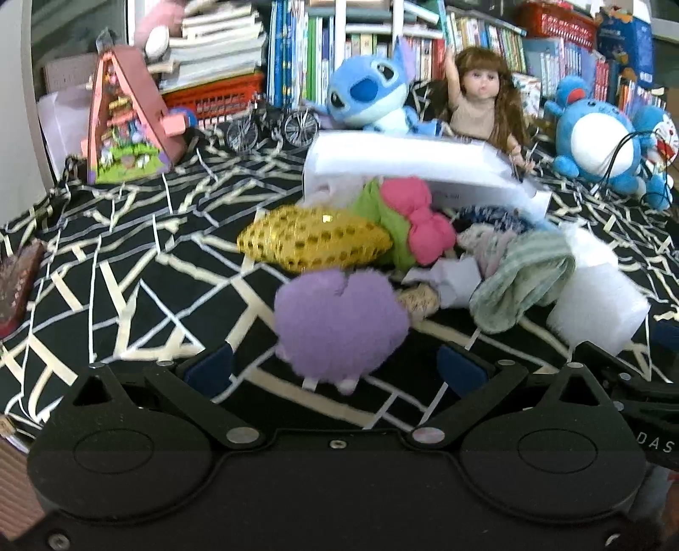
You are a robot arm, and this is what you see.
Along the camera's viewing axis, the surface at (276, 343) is 19 cm out.
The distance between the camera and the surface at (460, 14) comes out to 48 cm.
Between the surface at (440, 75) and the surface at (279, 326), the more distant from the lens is the surface at (440, 75).
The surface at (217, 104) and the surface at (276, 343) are 52 cm apart.
